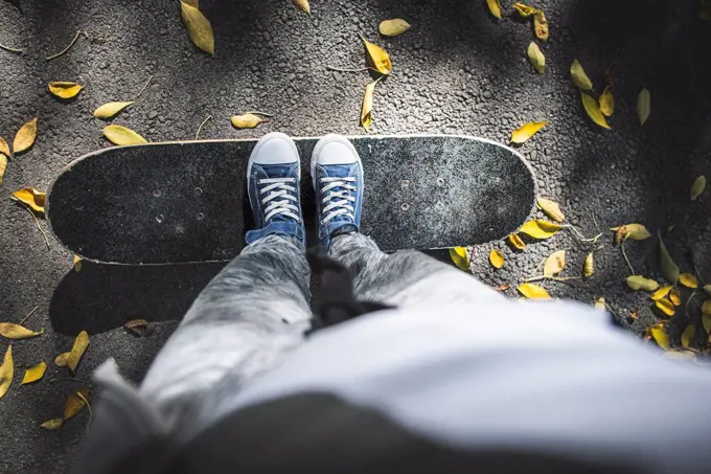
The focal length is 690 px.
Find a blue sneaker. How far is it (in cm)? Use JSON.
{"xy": [337, 187], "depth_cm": 113.5}
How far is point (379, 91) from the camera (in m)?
1.161
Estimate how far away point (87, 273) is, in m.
1.142
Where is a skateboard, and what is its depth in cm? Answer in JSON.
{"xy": [218, 202], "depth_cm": 113.5}
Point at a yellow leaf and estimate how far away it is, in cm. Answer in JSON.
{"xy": [667, 263], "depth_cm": 121.0}
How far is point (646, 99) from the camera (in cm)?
118.6
